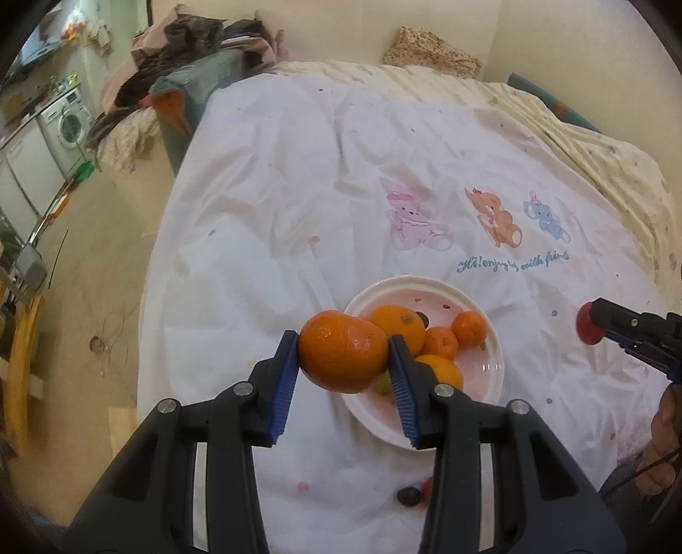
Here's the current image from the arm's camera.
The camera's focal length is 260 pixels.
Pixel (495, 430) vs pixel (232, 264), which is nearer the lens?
Pixel (495, 430)
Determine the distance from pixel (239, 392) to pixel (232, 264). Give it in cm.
Roughly 23.9 centimetres
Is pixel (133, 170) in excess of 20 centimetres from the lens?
Yep
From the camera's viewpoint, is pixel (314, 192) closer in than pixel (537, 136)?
Yep
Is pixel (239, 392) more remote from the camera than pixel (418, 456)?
Nope
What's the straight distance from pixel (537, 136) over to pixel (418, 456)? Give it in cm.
Roughly 100.0 centimetres
